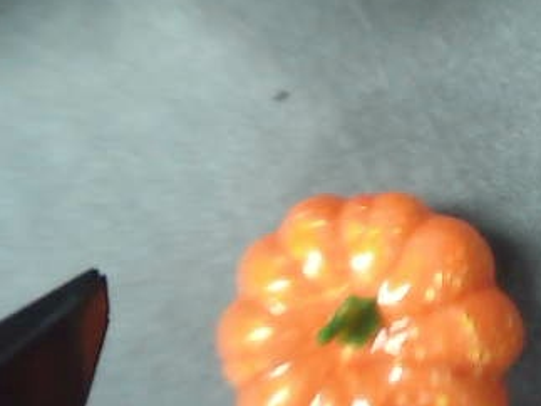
### Please estimate the fingertips' distance from the pumpkin seen at x=372, y=366. I need it in metres. Digits only.
0.080

